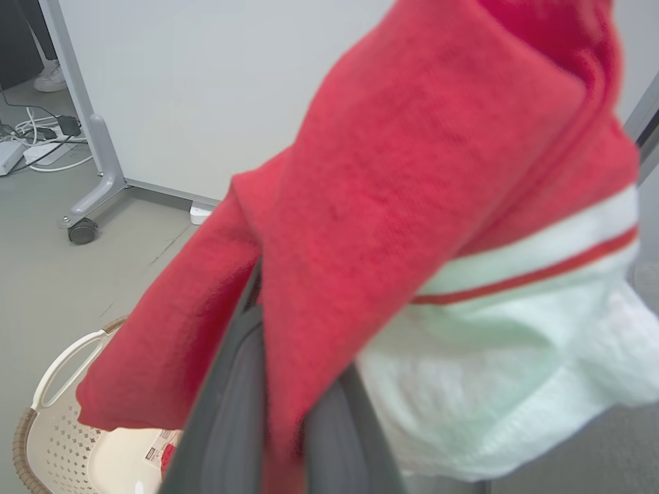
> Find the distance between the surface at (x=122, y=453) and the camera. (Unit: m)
0.436 m
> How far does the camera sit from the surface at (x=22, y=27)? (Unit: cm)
123.3 cm
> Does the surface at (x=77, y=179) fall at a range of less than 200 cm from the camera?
Yes
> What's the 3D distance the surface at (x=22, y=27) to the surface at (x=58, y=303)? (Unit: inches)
57.8 in
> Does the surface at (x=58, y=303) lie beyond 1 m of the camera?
No
